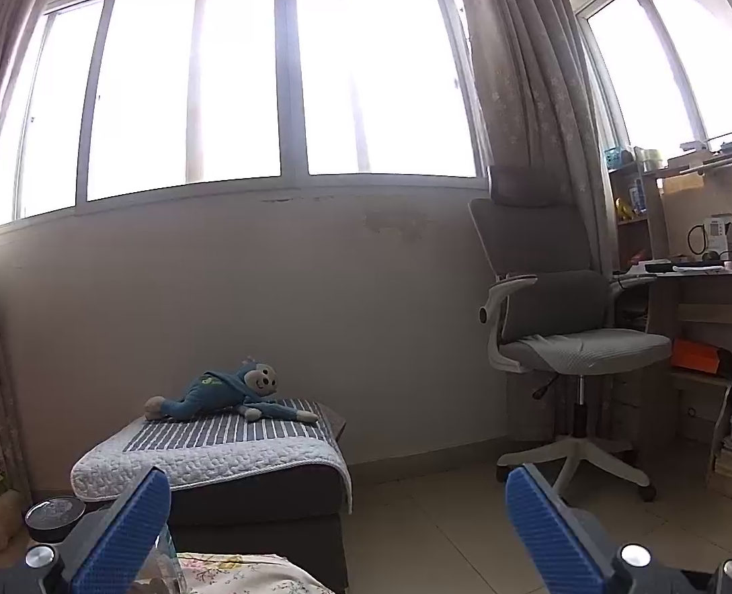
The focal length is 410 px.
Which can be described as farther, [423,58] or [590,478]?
[423,58]

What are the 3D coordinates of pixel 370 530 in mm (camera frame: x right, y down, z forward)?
(20, 659, 1049)

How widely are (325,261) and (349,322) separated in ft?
0.729

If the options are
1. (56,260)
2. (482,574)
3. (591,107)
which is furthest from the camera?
(591,107)

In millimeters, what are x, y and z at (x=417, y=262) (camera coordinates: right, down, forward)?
(180, -124, 1462)

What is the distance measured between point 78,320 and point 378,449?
114.7 cm

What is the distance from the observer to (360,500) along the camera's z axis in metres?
1.245

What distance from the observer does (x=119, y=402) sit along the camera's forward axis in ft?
3.878

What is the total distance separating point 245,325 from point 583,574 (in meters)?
1.317

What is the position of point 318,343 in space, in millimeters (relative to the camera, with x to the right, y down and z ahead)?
(-155, 151, 1364)

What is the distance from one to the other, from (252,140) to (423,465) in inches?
52.21

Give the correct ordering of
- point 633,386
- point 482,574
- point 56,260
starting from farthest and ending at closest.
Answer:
point 633,386
point 56,260
point 482,574

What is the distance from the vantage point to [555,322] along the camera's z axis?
131.5 centimetres

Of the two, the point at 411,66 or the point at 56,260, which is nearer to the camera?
the point at 56,260

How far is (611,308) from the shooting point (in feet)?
4.525

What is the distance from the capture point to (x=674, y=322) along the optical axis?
131.1 cm

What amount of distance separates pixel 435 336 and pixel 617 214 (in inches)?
42.86

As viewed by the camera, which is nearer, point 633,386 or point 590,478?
point 590,478

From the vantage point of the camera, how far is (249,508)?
0.673m

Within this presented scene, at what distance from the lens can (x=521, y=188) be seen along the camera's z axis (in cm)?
145.8

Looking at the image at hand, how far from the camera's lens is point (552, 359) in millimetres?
1021

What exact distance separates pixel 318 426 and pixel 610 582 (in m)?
0.897

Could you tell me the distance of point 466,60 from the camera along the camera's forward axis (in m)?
1.565
